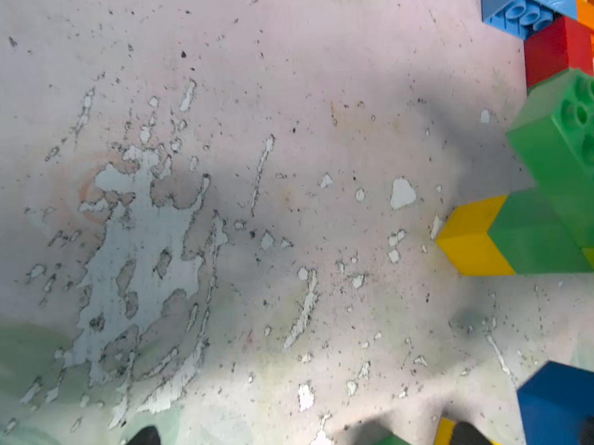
Question: Is the target, the yellow brick near (464, 241), left or right of where the fingers are?
Answer: right

Question: In gripper-forward terms, how far away is the yellow brick near (464, 241) from the tips, in inches? Round it.
Answer: 5

Question: Give me the depth of the blue brick near (565, 395). In inches, please. Round it.
Answer: 6

